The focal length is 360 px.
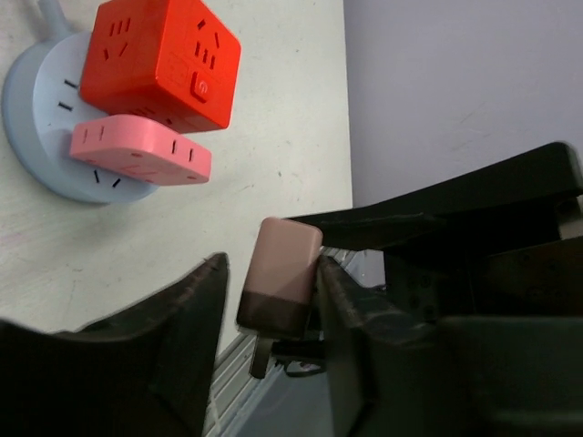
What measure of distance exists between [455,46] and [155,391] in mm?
688

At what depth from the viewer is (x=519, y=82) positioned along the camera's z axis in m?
0.57

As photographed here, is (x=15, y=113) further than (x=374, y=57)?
No

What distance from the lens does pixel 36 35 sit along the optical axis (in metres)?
0.20

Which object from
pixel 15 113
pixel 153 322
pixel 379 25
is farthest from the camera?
pixel 379 25

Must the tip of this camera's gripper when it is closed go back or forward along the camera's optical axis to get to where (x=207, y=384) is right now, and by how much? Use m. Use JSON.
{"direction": "back", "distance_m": 0.036}

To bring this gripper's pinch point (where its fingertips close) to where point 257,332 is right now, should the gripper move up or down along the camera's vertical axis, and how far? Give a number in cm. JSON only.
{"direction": "down", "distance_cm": 2.6}

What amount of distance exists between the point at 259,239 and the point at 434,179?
0.62 metres

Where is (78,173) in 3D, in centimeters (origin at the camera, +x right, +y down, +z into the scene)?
(-11.5, -2.7, 19.8)

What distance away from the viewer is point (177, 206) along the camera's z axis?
0.30 m

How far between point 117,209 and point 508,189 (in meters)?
0.24

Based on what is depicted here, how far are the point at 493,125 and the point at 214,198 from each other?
0.52 m

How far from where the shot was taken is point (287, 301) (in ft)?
0.44

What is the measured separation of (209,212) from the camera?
0.34m

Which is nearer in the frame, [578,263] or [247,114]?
[578,263]

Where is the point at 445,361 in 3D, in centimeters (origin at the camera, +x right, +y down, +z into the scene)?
(1.7, 1.5, 3.8)

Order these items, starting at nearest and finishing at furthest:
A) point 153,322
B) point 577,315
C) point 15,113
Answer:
1. point 153,322
2. point 577,315
3. point 15,113

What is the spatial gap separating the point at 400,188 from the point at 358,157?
0.342 feet

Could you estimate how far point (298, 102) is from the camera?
48.1 cm

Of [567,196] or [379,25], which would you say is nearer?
[567,196]

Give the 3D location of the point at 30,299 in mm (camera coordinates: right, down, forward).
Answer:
(-149, 46, 207)

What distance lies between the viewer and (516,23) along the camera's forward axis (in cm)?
54.6

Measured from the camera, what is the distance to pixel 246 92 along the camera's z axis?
377 mm

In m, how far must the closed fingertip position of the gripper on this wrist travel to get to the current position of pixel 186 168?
0.08

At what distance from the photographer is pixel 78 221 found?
0.23m

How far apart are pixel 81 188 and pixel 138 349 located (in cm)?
17.0

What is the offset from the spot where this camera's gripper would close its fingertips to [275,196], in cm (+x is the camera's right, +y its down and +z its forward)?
(-0.6, -4.9, 29.9)
